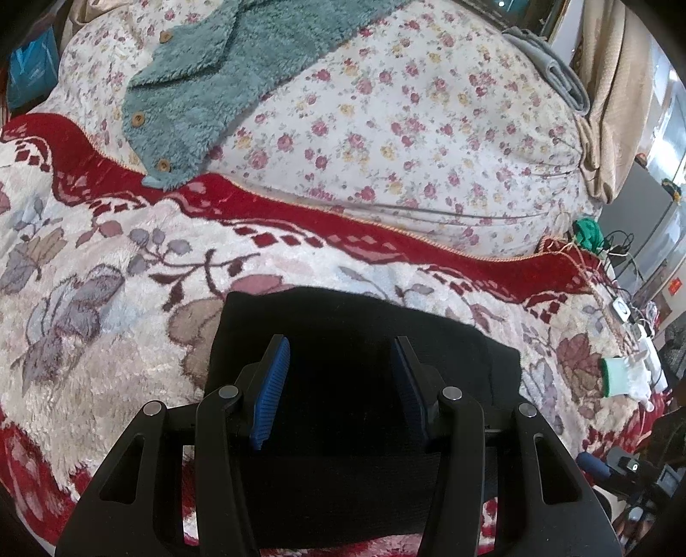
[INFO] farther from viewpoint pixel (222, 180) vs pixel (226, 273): pixel (222, 180)
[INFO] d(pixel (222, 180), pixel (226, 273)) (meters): 0.217
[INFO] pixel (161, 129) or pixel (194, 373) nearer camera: pixel (194, 373)
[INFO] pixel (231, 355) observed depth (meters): 0.133
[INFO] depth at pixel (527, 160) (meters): 0.485
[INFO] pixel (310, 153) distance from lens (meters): 0.389
